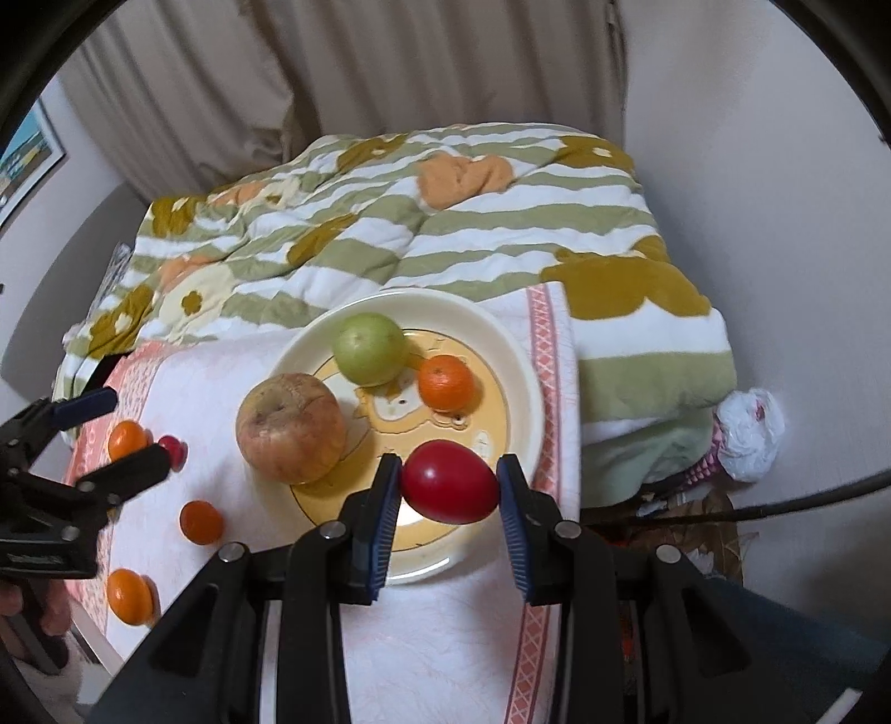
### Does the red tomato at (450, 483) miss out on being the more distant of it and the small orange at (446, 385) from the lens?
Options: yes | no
yes

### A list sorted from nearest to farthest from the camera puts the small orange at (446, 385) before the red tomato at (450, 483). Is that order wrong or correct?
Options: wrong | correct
wrong

